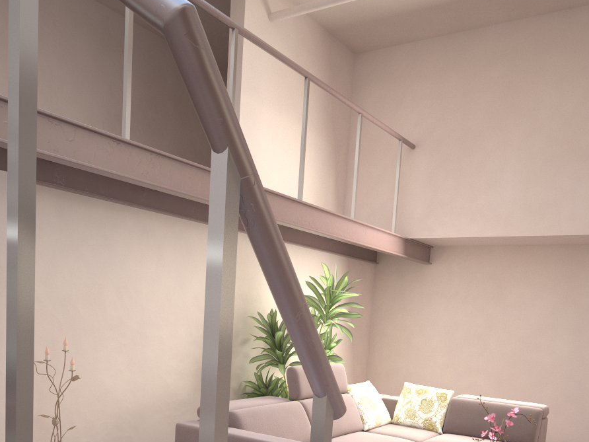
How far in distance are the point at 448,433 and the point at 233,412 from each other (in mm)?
2249

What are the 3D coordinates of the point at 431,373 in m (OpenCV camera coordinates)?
(1.62, 1.76, 6.87)

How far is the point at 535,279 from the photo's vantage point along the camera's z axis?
644 cm

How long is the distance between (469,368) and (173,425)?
11.8ft

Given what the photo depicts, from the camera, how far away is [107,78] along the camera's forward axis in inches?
262

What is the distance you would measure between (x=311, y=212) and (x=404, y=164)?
209 centimetres

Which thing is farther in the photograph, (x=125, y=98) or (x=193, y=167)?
(x=193, y=167)

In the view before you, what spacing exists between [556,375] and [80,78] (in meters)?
5.65

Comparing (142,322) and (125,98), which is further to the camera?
(142,322)

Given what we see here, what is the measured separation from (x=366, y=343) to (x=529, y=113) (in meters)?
3.05

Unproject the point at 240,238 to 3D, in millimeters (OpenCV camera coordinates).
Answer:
(-478, 154, 5403)

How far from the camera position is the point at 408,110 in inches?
271

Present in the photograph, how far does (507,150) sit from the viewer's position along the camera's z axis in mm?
6197

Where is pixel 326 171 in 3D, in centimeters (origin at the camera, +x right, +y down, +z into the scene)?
(35, -50, 682)

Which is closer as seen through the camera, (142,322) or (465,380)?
(142,322)

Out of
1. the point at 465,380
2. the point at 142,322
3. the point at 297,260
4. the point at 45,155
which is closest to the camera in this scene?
the point at 45,155

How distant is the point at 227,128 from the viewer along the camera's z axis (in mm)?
866

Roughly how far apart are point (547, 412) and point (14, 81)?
504 centimetres

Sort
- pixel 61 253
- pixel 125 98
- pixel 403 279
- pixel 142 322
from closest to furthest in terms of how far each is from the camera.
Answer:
pixel 125 98 < pixel 61 253 < pixel 142 322 < pixel 403 279

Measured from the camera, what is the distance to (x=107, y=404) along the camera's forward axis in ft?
13.4

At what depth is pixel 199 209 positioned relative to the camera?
4981mm

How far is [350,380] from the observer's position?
275 inches

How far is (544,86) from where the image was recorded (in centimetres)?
612
